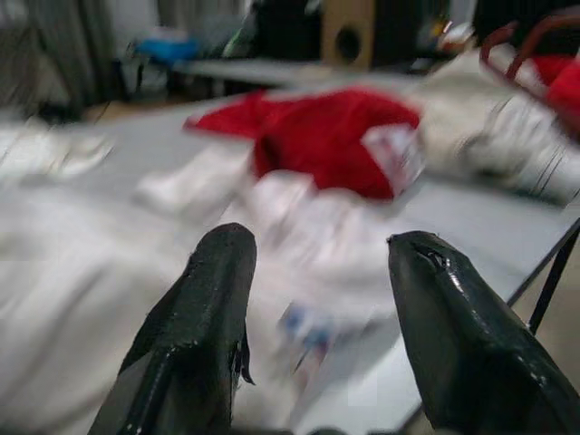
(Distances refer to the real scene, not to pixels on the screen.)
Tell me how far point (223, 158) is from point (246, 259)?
15.79 inches

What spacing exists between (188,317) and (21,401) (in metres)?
0.101

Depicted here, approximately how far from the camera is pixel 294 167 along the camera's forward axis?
0.366 meters

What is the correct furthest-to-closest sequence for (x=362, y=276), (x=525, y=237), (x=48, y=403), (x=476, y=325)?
(x=525, y=237)
(x=362, y=276)
(x=48, y=403)
(x=476, y=325)

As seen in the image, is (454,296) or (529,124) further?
(529,124)

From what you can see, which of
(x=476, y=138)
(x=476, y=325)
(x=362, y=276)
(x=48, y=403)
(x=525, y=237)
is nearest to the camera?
(x=476, y=325)

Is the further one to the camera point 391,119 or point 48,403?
point 391,119

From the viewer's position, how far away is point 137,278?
0.150m

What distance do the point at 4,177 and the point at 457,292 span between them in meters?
0.495

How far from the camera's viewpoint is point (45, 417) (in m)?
0.124

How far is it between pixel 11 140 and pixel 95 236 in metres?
0.447

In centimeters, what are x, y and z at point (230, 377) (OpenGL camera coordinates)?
(-1.2, -3.1, -7.2)

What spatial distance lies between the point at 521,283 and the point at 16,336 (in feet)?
0.959

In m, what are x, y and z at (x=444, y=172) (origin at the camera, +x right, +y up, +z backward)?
(0.169, 0.051, -0.409)

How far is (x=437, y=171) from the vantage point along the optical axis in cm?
41.5

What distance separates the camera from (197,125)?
24.16 inches

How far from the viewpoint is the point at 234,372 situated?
0.075 metres

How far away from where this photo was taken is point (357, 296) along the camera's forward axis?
217 millimetres

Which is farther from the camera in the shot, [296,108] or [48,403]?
[296,108]

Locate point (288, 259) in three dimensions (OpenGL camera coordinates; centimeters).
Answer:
(-0.3, -2.5, -22.7)

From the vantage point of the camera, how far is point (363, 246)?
25.0 centimetres

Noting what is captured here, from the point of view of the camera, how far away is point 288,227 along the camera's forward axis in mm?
252

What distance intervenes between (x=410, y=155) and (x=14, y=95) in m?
1.251
